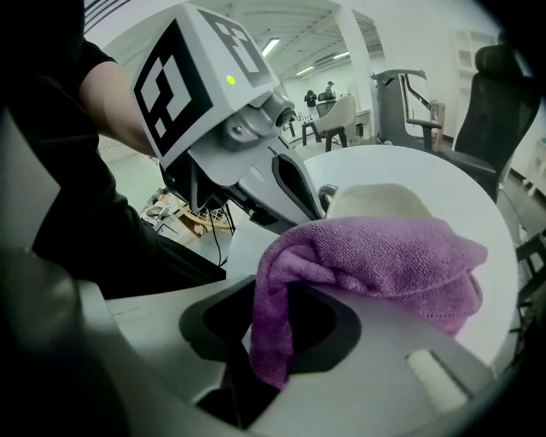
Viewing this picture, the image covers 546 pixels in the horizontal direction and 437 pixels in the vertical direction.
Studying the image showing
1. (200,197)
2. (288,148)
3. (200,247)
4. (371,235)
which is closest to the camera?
(371,235)

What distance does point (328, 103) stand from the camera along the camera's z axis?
2237mm

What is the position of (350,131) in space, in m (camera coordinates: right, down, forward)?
(0.505, -0.534, 0.690)

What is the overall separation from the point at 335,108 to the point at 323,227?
1263mm

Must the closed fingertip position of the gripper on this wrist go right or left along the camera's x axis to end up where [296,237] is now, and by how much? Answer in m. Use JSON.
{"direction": "right", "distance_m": 0.023}

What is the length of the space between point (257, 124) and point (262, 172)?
0.033 m

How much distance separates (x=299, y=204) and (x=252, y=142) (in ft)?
0.201

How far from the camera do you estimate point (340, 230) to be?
0.241 feet

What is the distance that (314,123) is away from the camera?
3.433ft

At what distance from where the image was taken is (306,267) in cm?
8.5

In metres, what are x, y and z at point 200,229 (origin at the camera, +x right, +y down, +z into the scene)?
(-0.925, 0.204, 1.519)

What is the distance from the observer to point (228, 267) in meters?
0.212

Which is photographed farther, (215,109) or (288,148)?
(288,148)

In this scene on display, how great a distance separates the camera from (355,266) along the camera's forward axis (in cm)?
6.6

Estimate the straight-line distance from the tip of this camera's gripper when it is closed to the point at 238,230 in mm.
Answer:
179

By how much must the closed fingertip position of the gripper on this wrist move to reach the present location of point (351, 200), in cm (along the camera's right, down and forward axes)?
(8.5, -6.6, 1.0)

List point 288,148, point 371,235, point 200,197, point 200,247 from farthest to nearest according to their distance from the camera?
point 200,247 > point 288,148 > point 200,197 > point 371,235

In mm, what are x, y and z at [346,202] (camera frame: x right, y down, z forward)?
(72, -10, 116)

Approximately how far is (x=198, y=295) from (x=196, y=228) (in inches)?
67.24

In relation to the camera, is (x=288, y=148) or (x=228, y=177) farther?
(x=288, y=148)

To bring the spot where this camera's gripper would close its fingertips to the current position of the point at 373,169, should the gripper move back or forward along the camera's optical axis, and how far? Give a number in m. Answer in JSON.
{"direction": "forward", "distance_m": 0.125}

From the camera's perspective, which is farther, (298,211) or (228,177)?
(298,211)

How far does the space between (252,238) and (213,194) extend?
0.160 m

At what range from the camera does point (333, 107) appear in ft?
2.828

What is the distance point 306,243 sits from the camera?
86mm

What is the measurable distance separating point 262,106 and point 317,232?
0.096 meters

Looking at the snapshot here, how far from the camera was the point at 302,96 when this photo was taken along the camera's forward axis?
10.932 ft
